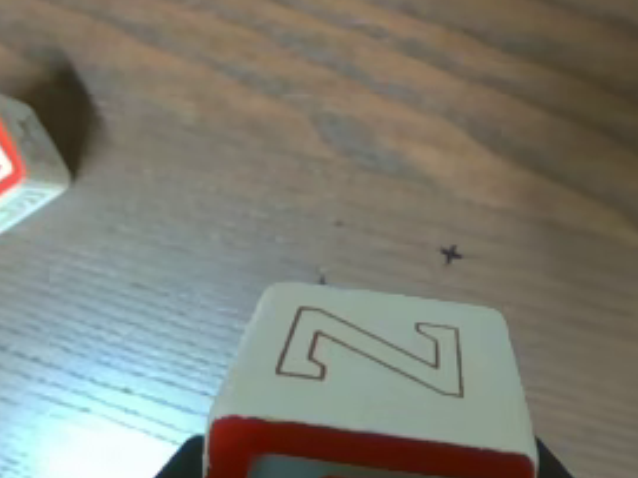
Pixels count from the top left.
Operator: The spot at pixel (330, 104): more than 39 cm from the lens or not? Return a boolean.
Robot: False
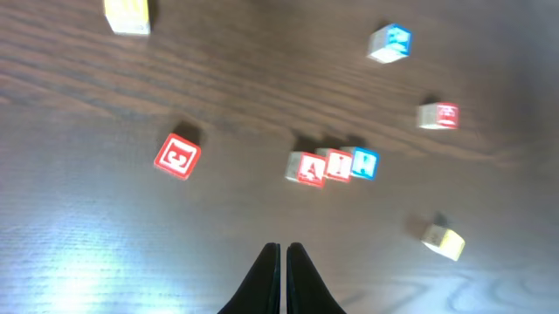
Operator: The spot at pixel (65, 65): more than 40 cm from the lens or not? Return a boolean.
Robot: False
